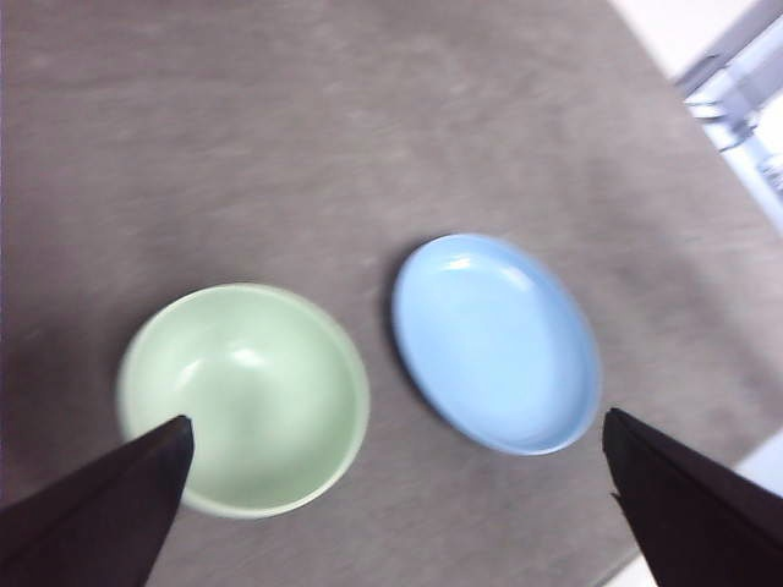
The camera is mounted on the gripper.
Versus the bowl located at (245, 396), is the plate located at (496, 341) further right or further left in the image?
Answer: right
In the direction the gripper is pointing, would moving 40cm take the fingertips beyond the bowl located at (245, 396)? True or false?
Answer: true
